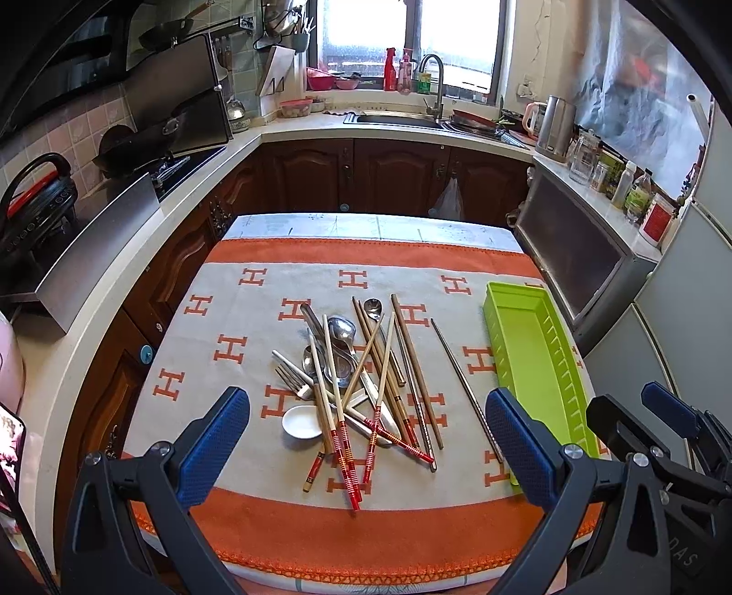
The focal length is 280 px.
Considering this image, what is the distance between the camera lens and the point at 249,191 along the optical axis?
865 mm

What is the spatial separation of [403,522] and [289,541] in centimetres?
11.8

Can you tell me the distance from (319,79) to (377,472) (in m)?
1.63

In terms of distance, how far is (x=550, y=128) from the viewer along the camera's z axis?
0.80 m

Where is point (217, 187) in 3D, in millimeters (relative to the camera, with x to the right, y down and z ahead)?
(-400, -334, 640)

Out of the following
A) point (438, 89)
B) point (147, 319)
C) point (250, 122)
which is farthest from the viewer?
point (438, 89)

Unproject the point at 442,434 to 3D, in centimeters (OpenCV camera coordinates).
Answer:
(9.1, 14.4, 29.4)

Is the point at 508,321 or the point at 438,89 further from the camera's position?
the point at 438,89

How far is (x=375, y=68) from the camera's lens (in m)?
1.10

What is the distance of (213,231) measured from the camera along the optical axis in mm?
661

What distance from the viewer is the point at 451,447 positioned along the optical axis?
28.3cm

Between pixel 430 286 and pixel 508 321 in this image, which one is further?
pixel 430 286

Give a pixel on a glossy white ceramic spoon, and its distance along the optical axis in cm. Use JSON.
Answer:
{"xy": [300, 422], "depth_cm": 28.3}

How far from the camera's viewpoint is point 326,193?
1.05m

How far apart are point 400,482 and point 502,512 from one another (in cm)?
12.6

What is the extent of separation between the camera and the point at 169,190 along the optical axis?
510 millimetres

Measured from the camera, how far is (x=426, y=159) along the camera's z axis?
94.1cm

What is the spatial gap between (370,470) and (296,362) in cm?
16.8
